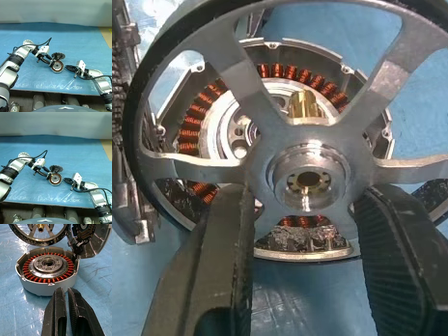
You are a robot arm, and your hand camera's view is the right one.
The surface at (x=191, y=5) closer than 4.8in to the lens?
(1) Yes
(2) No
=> (1) Yes
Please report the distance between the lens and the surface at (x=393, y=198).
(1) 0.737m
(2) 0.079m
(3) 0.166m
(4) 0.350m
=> (2) 0.079m
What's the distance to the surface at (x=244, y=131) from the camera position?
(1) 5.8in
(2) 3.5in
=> (1) 5.8in
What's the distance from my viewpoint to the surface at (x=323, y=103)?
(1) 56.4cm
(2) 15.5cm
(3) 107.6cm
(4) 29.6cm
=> (2) 15.5cm
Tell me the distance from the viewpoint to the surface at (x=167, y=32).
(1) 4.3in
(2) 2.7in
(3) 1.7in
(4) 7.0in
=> (2) 2.7in
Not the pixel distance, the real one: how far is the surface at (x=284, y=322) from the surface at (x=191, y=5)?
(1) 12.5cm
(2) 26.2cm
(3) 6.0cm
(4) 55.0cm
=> (1) 12.5cm
